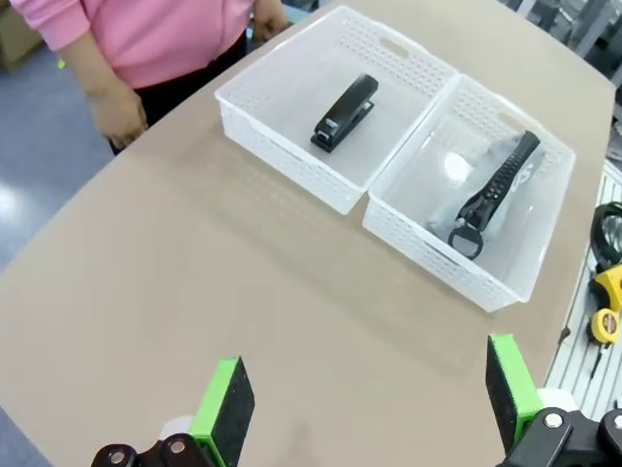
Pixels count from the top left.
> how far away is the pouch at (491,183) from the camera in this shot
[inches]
18.7 inches
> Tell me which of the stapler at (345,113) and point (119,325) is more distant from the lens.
the stapler at (345,113)
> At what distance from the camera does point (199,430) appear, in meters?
0.104 meters
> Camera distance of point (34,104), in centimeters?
163.7 centimeters
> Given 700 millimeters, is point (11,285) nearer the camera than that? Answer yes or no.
yes
